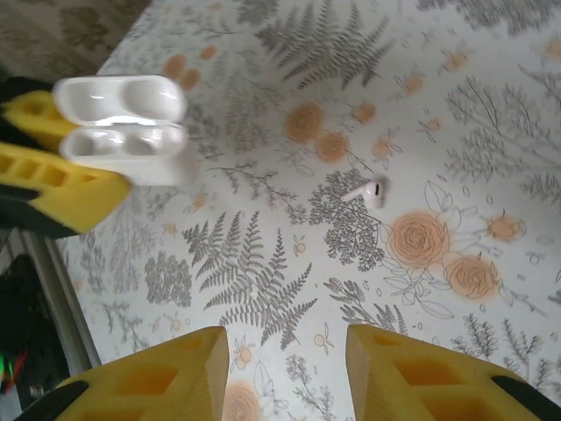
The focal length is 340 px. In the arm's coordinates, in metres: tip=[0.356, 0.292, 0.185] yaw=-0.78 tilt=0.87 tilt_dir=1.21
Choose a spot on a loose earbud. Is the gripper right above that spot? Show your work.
Loose earbud: pixel (372, 189)
Where the gripper would land: (391, 332)
Error right in the image ≈ 0.001 m
Error up in the image ≈ 0.100 m
Image right, in the arm's axes = (cos(yaw), sin(yaw)) = (cos(-0.78), sin(-0.78)) = (0.711, -0.703)
Image up, in the arm's axes = (-sin(yaw), cos(yaw)) = (0.703, 0.711)
Move = error right · image right + error up · image up = 0.001 · (0.711, -0.703) + 0.100 · (0.703, 0.711) = (0.071, 0.070) m
Target = tip + move = (0.356, 0.292) + (0.071, 0.070) = (0.427, 0.362) m
Length of the move = √(0.071² + 0.070²) = 0.100 m
Lined up (within 0.02 m)? 0.100 ≥ 0.02, so no
